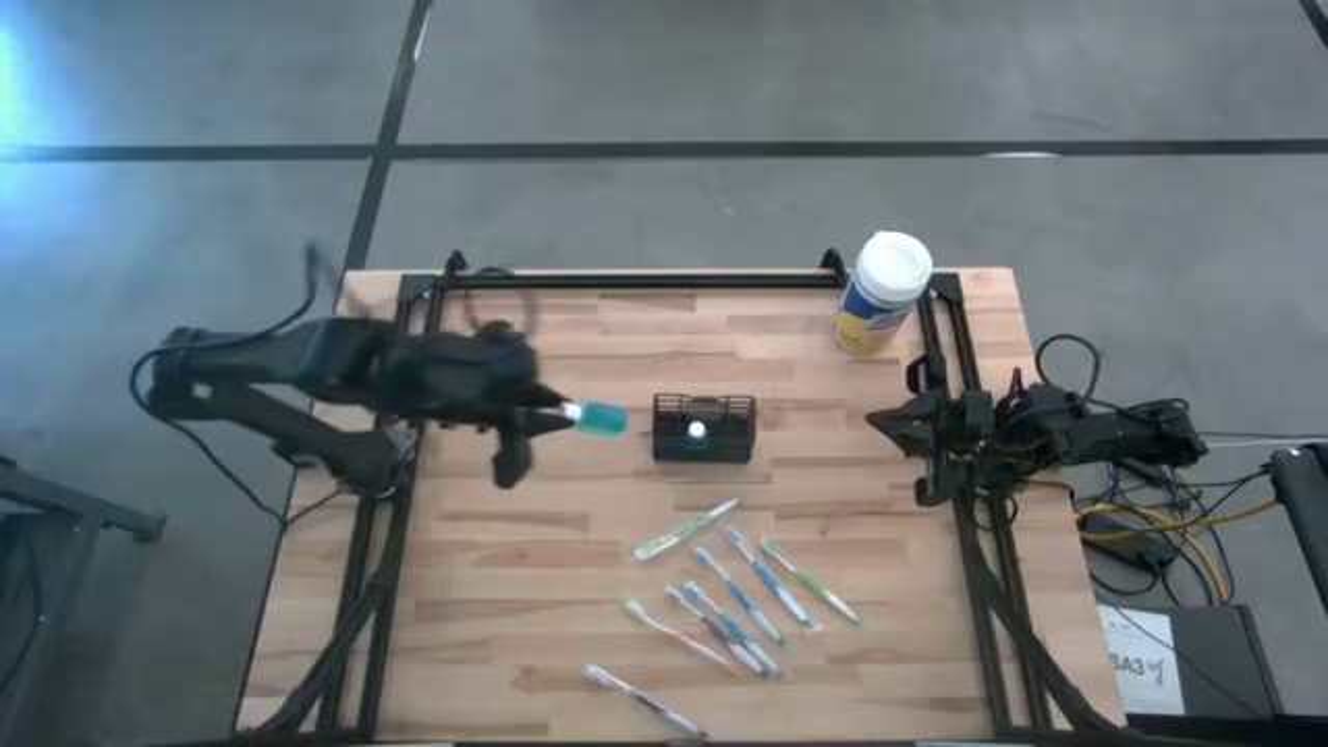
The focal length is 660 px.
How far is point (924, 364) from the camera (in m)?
0.850
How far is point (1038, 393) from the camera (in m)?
0.750
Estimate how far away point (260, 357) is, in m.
0.606
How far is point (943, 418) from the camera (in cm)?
81.9
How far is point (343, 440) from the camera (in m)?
0.885
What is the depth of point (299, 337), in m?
0.595
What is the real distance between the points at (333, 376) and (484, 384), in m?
0.131
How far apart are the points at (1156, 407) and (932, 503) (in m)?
0.353
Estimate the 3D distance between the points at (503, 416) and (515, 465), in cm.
6.6
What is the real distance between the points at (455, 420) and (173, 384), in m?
0.288
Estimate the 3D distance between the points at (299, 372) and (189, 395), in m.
0.199
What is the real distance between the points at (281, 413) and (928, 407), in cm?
78.6
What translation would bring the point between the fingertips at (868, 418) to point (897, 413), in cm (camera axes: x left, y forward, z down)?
-3.5, -0.2, -0.5
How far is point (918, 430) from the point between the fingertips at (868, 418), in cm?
5.9
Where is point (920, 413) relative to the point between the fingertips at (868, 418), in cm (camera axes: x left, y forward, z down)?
-6.2, -0.4, -0.5
